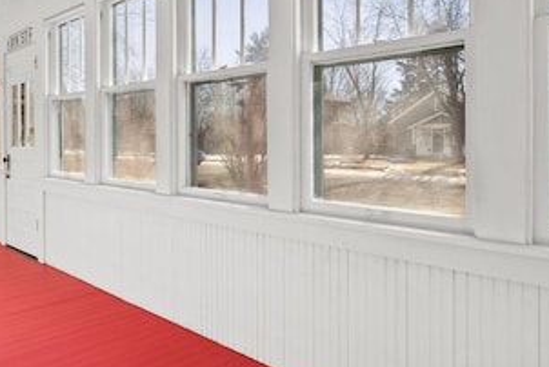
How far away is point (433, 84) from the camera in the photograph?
2445 millimetres

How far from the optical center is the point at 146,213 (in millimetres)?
3781

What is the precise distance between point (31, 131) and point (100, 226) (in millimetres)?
1709

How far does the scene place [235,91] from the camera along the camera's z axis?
3233 mm

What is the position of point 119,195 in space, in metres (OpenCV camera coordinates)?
(-1.24, 0.09, 3.98)

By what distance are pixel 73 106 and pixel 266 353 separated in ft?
9.71

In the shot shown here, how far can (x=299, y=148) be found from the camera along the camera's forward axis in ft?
9.34

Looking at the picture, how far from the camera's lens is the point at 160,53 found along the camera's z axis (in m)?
3.53

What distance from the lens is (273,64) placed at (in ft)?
9.45

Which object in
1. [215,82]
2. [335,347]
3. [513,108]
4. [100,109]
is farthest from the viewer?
[100,109]

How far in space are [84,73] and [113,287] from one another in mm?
1868

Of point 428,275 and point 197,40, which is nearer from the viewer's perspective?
point 428,275

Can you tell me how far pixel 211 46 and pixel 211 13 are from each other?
0.22 m

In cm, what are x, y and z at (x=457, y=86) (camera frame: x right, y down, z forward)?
(77, -43, 238)

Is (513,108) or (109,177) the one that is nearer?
(513,108)

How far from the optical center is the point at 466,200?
7.72 feet

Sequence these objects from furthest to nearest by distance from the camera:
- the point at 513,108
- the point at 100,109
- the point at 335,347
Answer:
the point at 100,109 → the point at 335,347 → the point at 513,108

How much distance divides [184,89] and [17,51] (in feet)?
9.87

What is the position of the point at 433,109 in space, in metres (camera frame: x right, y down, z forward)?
(0.69, -0.34, 2.45)

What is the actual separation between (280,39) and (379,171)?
2.89 feet

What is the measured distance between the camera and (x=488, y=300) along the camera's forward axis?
2249 mm

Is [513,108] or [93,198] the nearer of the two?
[513,108]

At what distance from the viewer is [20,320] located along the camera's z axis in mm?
3469
